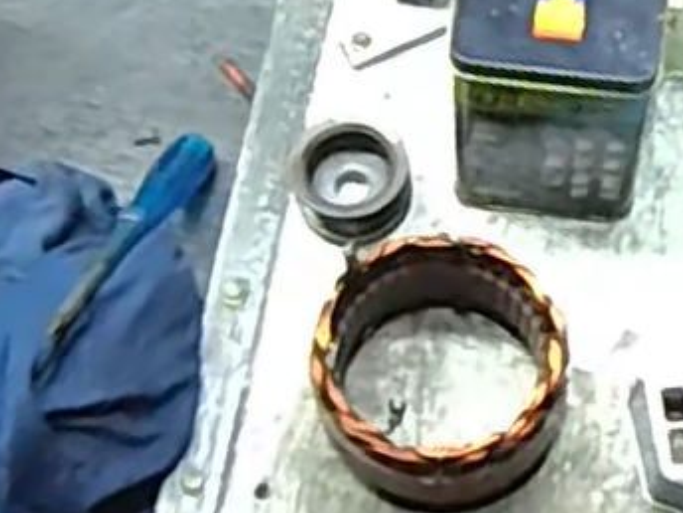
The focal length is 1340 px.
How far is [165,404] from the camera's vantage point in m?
0.65

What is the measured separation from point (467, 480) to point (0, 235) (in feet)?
0.81

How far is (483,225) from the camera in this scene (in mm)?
686

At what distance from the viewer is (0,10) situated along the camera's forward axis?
2.697 ft

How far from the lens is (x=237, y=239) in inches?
27.72

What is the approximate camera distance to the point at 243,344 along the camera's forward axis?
2.211ft

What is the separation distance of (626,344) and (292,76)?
0.787 ft

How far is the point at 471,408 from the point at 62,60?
0.34 meters

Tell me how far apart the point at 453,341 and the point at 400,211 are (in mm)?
75

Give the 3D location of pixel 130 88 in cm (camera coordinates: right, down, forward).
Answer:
(-12.4, -9.8, 79.5)

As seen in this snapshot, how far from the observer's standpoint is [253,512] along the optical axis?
2.075 ft

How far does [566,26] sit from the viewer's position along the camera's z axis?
1.946 ft

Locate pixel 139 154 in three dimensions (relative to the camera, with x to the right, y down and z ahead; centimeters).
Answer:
(-11.5, -5.8, 77.1)

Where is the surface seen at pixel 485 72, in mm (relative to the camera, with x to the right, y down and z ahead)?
(64, -81, 594)

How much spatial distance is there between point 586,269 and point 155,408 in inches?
8.81

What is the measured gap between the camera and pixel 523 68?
587 millimetres

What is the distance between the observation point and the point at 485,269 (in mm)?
620

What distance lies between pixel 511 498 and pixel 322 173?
0.19 metres
